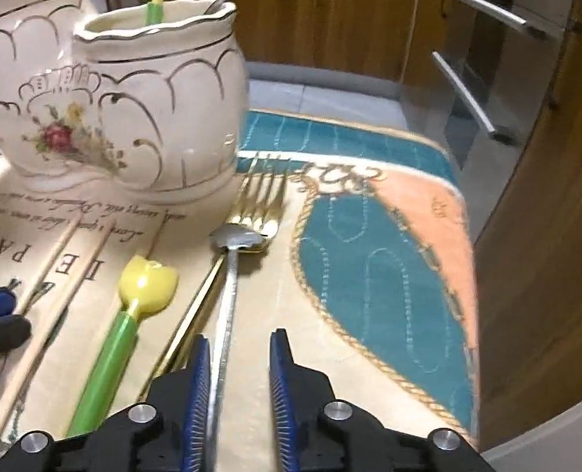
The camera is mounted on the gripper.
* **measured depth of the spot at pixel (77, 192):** 0.190 meters
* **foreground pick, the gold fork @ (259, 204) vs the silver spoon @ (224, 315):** The silver spoon
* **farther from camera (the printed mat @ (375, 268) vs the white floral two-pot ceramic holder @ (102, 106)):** The printed mat
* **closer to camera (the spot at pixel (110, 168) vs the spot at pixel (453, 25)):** The spot at pixel (110, 168)
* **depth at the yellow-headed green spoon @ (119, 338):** 0.122 meters
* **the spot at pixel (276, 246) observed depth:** 0.173 meters
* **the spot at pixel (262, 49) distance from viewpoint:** 1.440 meters
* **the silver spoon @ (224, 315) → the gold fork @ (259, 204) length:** 0.070 meters
